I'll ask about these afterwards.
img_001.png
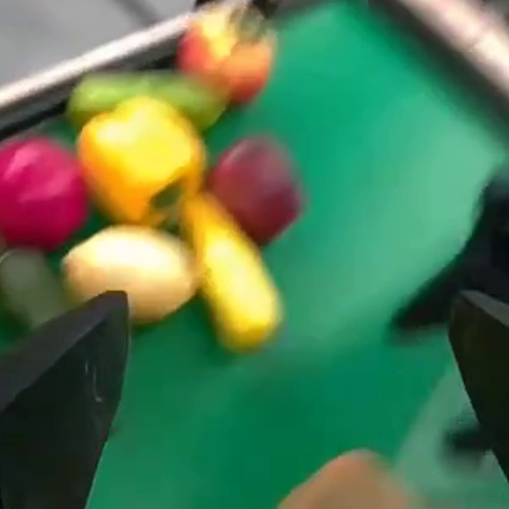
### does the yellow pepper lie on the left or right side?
left

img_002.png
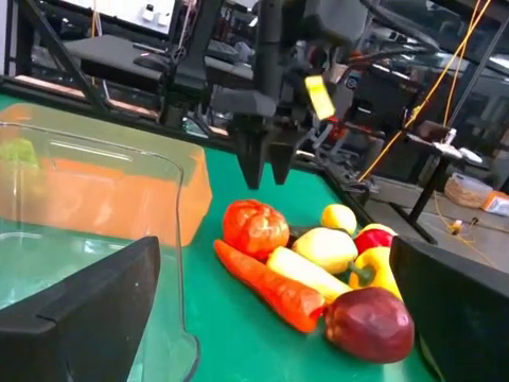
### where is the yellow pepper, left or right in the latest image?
right

